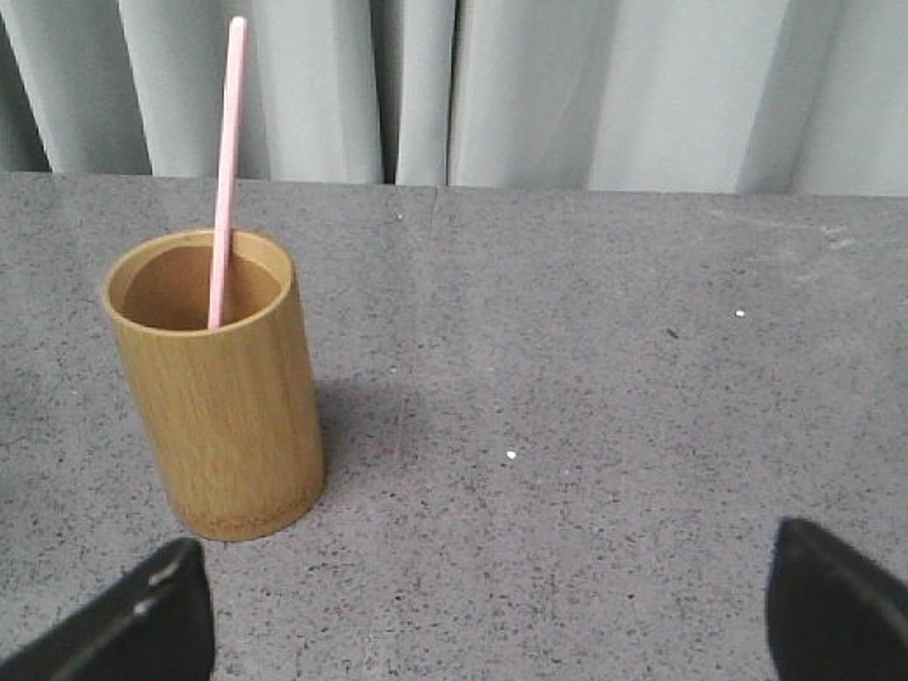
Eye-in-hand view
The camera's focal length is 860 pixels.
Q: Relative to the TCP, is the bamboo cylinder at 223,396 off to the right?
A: No
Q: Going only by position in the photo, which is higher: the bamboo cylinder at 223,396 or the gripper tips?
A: The bamboo cylinder at 223,396.
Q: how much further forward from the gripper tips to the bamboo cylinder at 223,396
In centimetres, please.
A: About 22.8 cm.
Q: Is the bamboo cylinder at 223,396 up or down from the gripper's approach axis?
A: Down.
